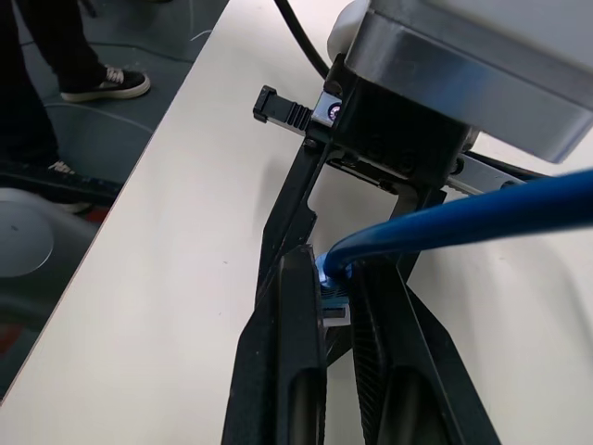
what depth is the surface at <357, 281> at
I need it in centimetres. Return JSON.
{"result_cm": 7.5}
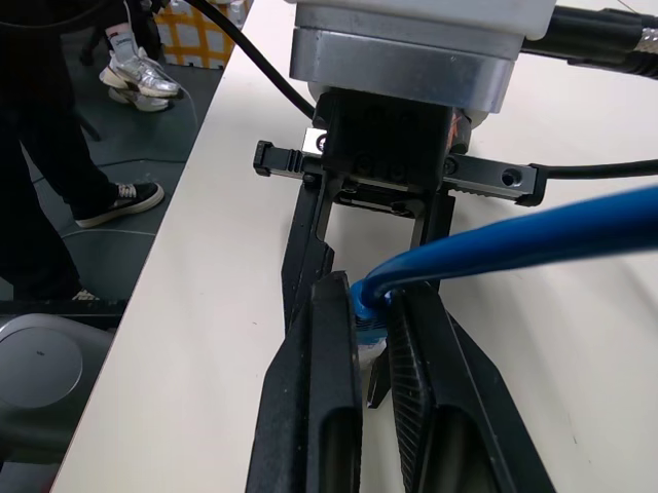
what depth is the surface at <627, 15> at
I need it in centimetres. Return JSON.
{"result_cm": 8.4}
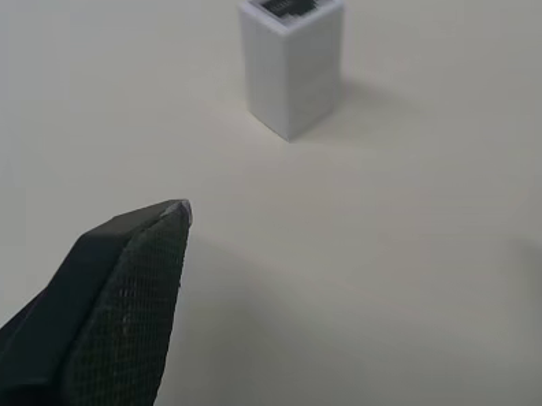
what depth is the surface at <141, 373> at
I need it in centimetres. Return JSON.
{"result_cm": 7.9}
